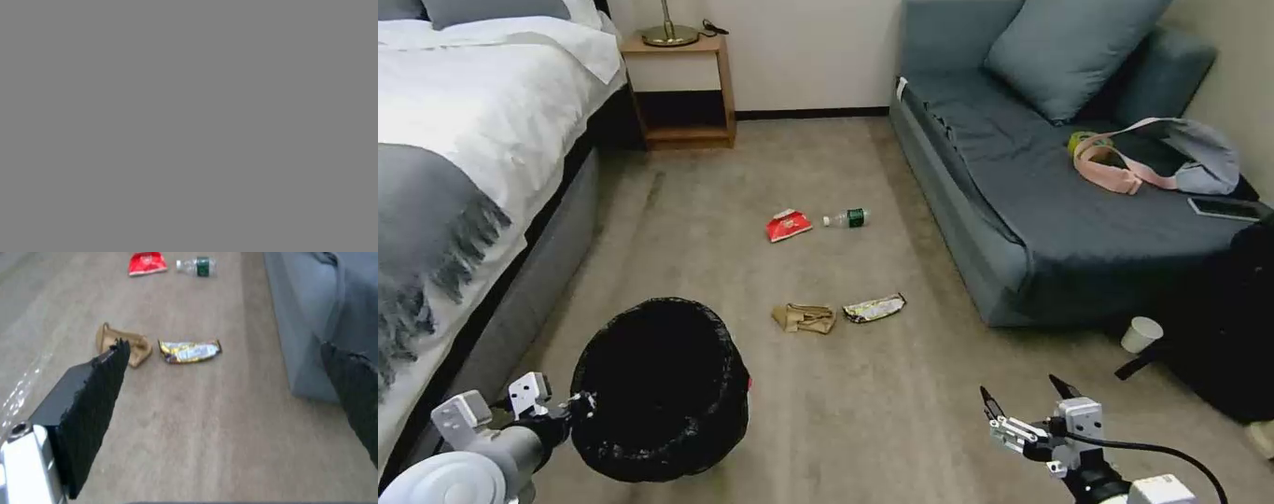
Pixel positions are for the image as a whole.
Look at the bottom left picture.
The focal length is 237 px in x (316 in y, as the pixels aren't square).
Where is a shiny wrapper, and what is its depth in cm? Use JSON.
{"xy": [189, 351], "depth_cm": 74.5}
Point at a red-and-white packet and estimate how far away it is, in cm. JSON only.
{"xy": [147, 262], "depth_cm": 103.7}
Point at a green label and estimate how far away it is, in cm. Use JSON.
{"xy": [203, 266], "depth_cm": 104.4}
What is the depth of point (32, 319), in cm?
78.9
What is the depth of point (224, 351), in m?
0.783
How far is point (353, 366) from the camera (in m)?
0.100
